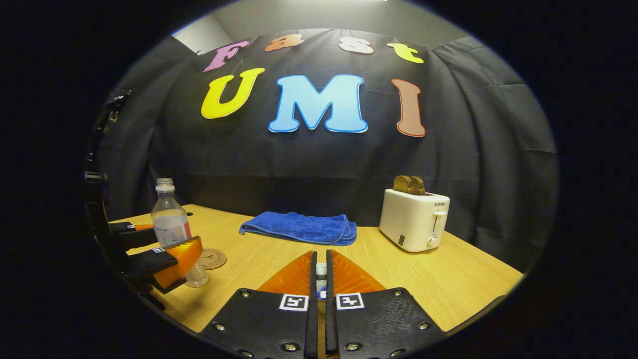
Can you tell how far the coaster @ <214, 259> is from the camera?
It's about 250 millimeters away.
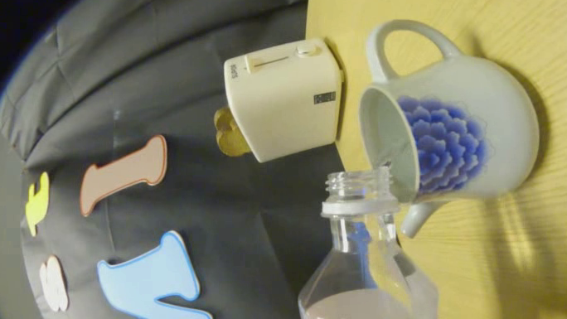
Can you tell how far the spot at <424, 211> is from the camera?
It's about 118 millimeters away.
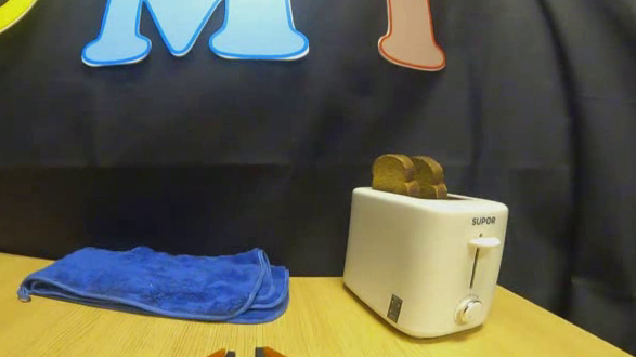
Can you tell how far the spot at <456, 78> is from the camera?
It's about 605 millimeters away.
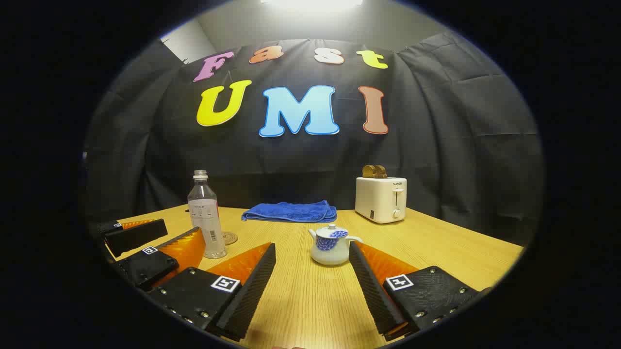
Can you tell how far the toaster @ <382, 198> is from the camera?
It's about 446 millimeters away.
